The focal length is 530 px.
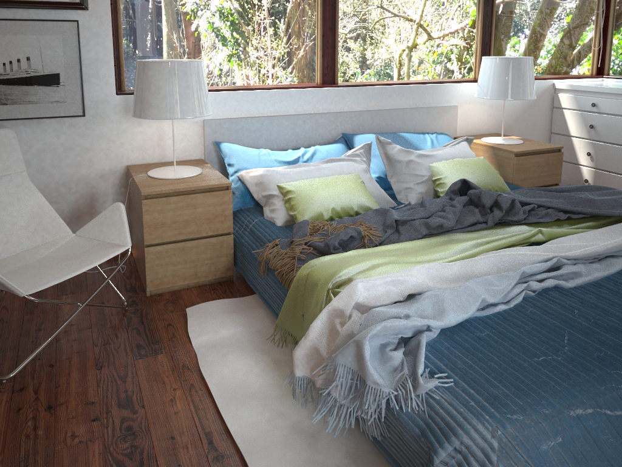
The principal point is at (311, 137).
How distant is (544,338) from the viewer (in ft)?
5.28

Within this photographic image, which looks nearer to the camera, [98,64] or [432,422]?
[432,422]

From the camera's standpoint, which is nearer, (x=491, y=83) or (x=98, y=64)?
(x=98, y=64)

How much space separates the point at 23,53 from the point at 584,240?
109 inches

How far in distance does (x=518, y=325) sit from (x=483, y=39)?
2.84 m

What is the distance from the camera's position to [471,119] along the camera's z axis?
13.1ft

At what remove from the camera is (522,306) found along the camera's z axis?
181 cm

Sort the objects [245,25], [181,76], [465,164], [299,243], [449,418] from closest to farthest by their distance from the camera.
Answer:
[449,418] → [299,243] → [181,76] → [465,164] → [245,25]

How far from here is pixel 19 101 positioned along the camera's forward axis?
2686 mm

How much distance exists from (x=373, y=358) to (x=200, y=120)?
197cm

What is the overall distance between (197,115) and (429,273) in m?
1.36

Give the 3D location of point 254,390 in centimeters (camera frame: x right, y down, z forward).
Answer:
(-19, 87, 181)

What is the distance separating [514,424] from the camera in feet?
4.11

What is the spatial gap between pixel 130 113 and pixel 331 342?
186cm

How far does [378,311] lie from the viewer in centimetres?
158

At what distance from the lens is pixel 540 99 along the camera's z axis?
14.0ft

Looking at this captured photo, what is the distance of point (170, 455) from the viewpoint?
5.07 ft

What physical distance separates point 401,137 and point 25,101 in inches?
87.3

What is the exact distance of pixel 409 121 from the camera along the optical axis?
3707 millimetres

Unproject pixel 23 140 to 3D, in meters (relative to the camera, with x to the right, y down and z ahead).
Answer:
(-1.49, 0.02, 2.75)

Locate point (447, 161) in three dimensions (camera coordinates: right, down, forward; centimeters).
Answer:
(80, 14, 309)

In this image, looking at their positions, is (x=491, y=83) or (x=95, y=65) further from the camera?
(x=491, y=83)

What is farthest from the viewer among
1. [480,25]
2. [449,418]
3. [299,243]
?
[480,25]
